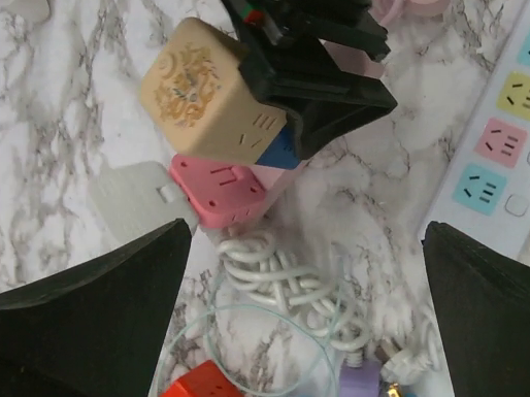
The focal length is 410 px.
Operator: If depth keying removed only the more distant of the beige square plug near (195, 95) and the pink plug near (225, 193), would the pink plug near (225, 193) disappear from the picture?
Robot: yes
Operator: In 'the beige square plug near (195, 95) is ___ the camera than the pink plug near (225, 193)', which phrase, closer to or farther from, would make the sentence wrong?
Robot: farther from
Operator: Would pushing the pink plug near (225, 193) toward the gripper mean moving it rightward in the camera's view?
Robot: yes
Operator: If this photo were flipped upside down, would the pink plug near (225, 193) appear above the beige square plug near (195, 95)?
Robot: yes
